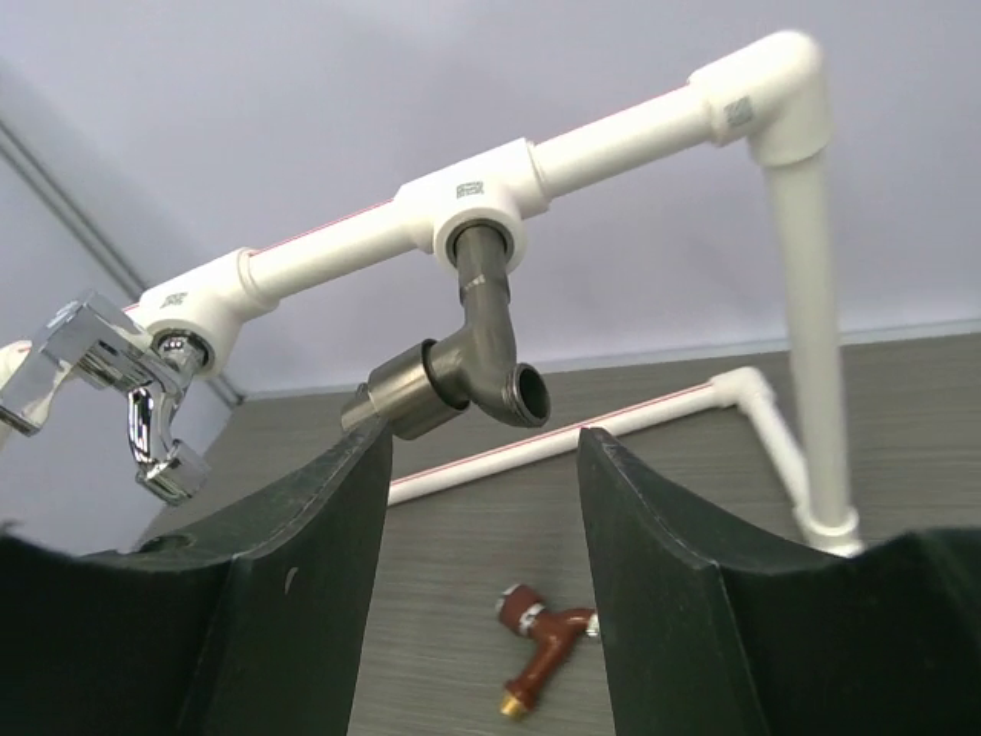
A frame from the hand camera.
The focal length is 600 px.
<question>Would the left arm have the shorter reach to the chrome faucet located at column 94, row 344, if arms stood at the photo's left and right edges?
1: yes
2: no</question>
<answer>1</answer>
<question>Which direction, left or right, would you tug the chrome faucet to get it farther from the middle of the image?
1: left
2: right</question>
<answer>1</answer>
